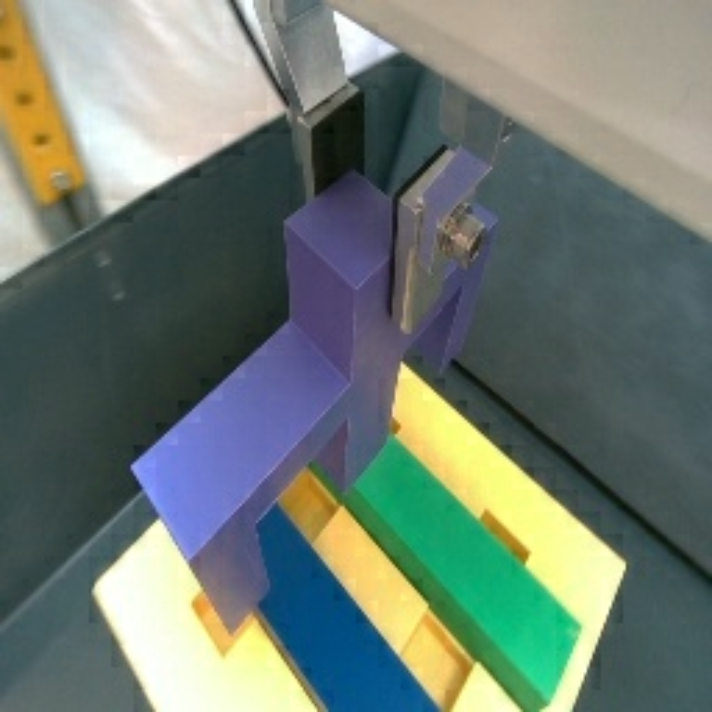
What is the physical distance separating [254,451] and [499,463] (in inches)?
8.35

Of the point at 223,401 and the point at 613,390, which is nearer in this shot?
the point at 223,401

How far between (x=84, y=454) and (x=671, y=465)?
0.428 metres

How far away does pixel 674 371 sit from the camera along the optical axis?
0.321 m

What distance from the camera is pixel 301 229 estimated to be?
5.52 inches

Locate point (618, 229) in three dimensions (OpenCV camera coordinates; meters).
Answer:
(0.214, -0.075, 0.339)

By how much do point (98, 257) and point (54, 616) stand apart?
186 mm

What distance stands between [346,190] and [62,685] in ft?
0.976

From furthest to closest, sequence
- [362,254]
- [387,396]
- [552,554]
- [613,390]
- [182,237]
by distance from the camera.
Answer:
[613,390] → [182,237] → [552,554] → [387,396] → [362,254]

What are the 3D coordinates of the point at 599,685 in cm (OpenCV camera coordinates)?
(16.5, 16.3, 28.2)

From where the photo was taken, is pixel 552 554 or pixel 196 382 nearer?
pixel 552 554

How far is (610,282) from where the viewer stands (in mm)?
342

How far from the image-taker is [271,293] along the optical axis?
0.385m

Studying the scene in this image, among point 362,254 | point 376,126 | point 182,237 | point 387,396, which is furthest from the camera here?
point 376,126

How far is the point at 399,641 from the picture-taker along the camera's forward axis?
0.243 meters

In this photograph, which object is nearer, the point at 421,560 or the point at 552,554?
the point at 421,560

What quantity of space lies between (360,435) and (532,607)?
0.409 feet

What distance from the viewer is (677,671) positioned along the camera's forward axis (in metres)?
0.288

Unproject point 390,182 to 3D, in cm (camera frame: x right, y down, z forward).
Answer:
(4.3, -13.2, 44.1)

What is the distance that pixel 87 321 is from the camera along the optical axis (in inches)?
11.12

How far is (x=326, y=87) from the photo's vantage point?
137mm

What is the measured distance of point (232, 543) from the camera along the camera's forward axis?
0.140 m

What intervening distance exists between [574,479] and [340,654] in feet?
0.789
